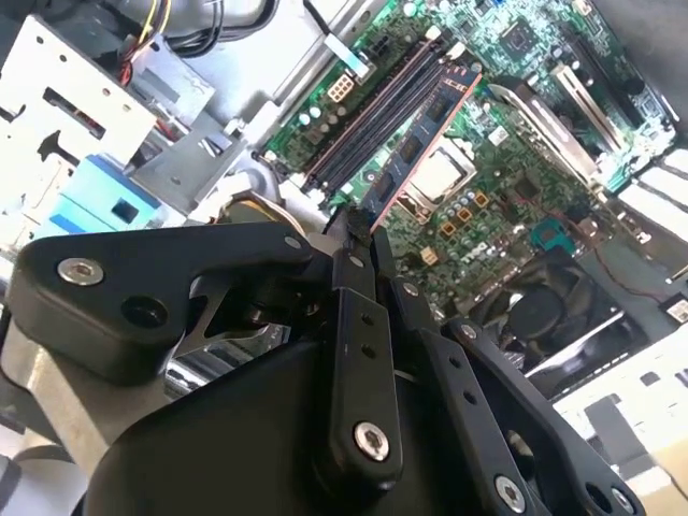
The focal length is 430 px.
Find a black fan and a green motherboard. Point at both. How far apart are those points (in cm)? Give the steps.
Black fan: pixel (545, 309), depth ≈ 30.5 cm
Green motherboard: pixel (496, 223), depth ≈ 38.0 cm
Gap in the image plane ≈ 6.8 cm
Depth gap = 38.0 - 30.5 = 7.5 cm
Total distance = √(gap in the image plane² + depth gap²) = √(6.8² + 7.5²) = 10.1 cm
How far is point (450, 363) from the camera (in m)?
0.093
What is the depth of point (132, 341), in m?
0.063
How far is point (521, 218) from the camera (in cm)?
37.8
